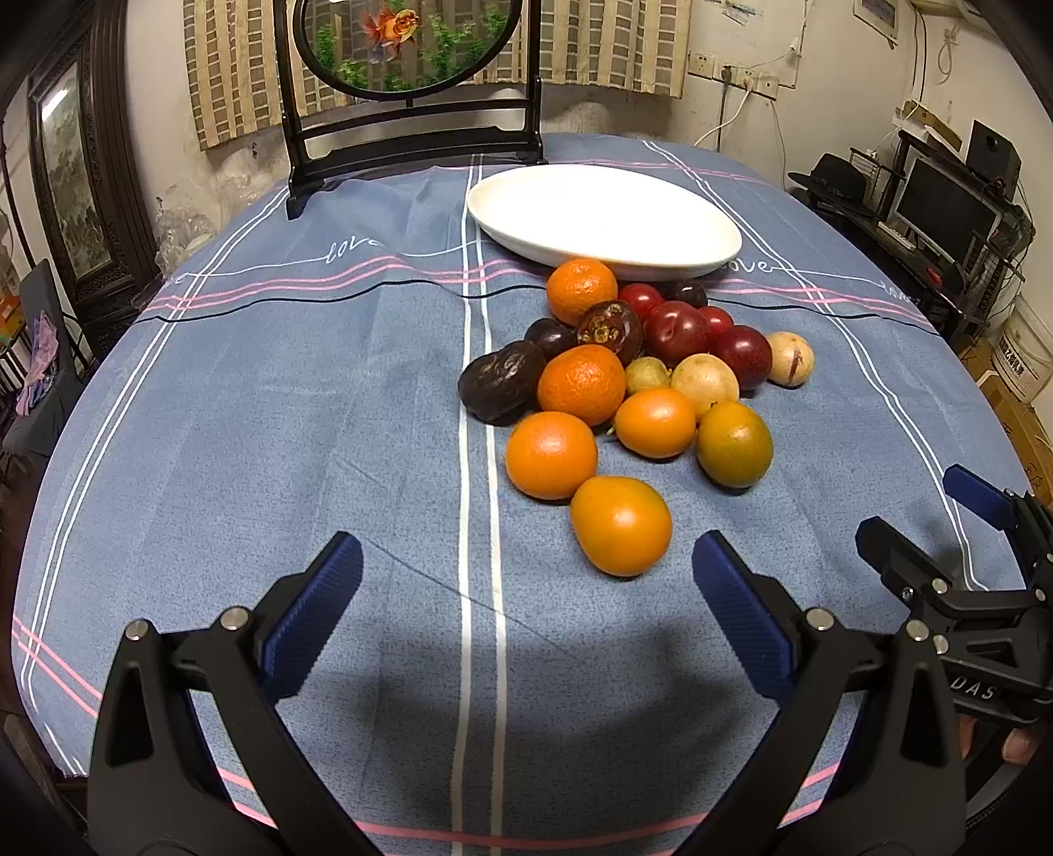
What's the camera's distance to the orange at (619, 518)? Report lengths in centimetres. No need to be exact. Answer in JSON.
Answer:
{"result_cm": 14}
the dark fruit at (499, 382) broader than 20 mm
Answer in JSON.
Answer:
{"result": true}
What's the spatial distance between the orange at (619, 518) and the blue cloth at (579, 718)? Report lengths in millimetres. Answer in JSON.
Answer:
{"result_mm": 77}
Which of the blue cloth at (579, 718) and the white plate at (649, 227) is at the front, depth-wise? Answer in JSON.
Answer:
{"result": "blue cloth"}
